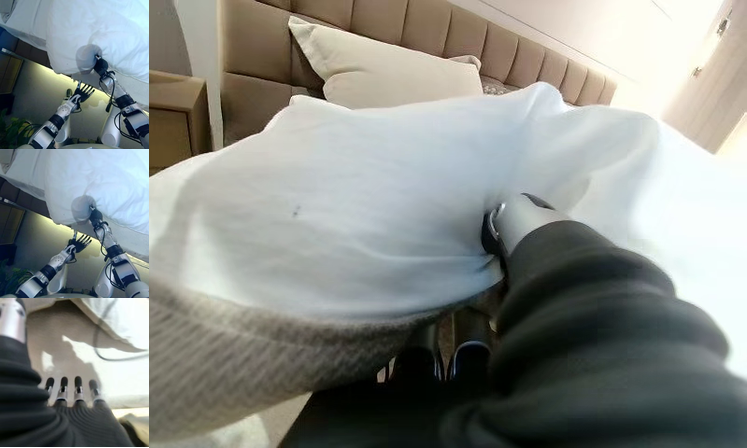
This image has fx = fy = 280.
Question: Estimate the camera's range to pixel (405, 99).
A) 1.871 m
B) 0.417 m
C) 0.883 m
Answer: C) 0.883 m

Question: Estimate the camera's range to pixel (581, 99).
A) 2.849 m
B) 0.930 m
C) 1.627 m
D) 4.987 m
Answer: C) 1.627 m

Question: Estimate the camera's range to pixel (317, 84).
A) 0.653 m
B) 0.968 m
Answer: B) 0.968 m

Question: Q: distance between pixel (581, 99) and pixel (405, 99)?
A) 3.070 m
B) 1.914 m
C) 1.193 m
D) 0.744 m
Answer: C) 1.193 m

